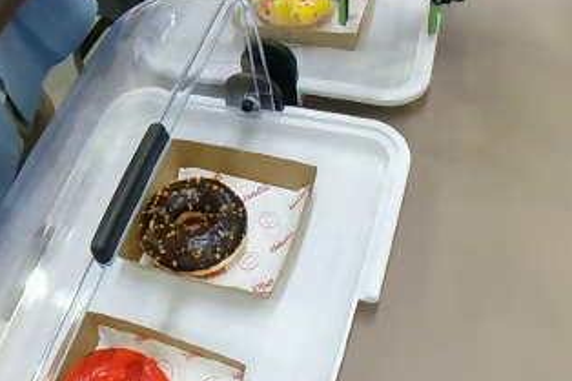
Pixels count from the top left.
Operator: Find the true width of the chocolate donut located at (195, 217).
Robot: 0.091 m.
Operator: Please report the distance between the lens and the chocolate donut located at (195, 217).
Robot: 0.559 m.
